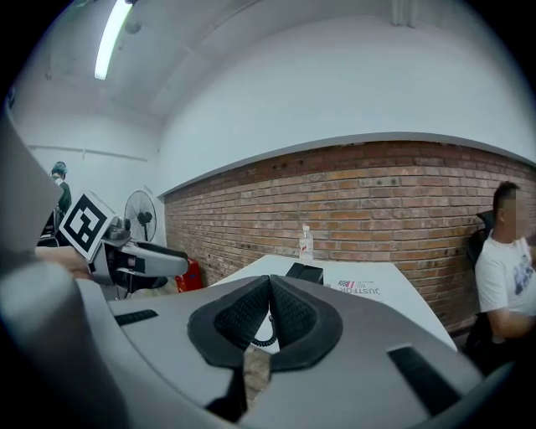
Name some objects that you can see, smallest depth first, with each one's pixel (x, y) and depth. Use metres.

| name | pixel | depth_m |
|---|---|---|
| black box | [312, 274] | 0.402 |
| clear plastic bottle | [306, 240] | 0.616 |
| red suitcase | [191, 281] | 1.208 |

